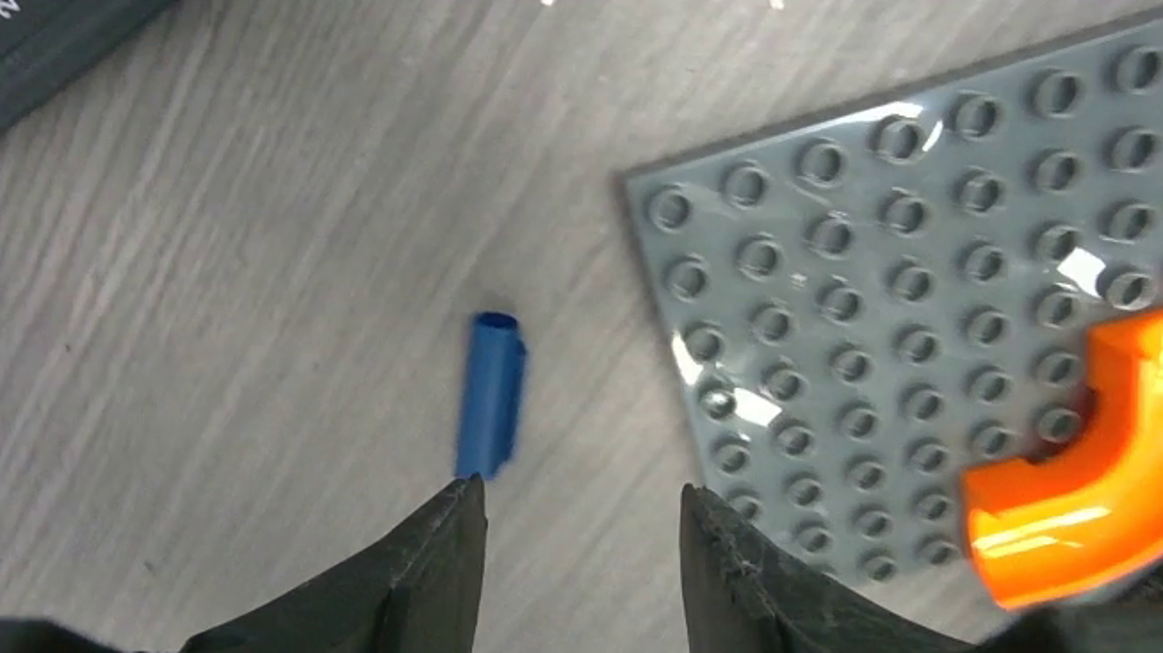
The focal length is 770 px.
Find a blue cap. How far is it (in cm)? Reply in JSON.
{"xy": [496, 349], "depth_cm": 17.5}
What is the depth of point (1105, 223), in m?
0.168
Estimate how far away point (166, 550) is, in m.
0.208
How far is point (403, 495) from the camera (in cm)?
20.3
